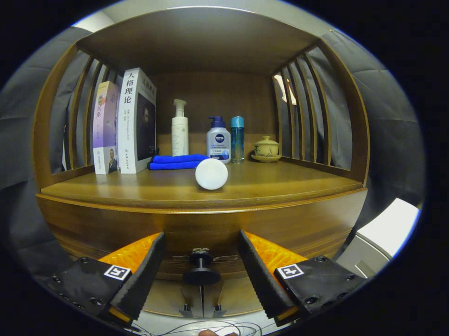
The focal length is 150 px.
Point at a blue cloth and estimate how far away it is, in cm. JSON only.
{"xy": [161, 159], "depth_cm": 32.5}
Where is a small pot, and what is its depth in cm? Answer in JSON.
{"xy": [265, 146], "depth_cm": 39.8}
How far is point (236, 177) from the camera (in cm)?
24.2
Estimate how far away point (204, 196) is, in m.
0.156
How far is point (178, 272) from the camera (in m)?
0.149
